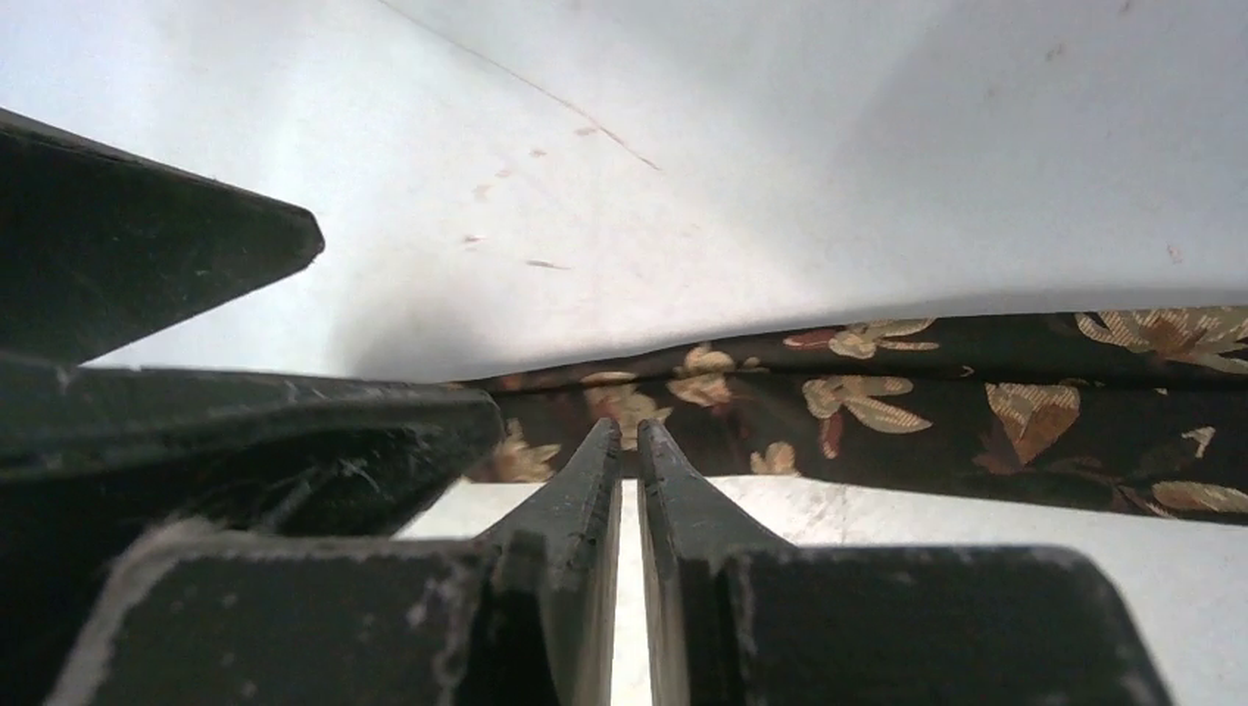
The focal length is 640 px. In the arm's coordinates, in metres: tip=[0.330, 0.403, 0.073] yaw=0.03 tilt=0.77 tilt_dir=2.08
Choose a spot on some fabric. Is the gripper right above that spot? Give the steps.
Fabric: pixel (1072, 411)
Going straight down, the gripper lands at: (702, 373)
Offset right in the picture ≈ 0.098 m
Offset up in the picture ≈ 0.001 m
Picture right, in the arm's axes = (cos(yaw), sin(yaw)) = (cos(0.03), sin(0.03)) = (1.000, 0.030)
Picture up, in the arm's axes = (-sin(yaw), cos(yaw)) = (-0.030, 1.000)
Move = offset right × picture right + offset up × picture up = 0.098 × (1.000, 0.030) + 0.001 × (-0.030, 1.000) = (0.098, 0.004) m
New position = tip + move = (0.330, 0.403) + (0.098, 0.004) = (0.428, 0.407) m
Distance to move = √(0.098² + 0.004²) = 0.098 m
Lined up (within 0.02 m)? 0.098 ≥ 0.02, so no
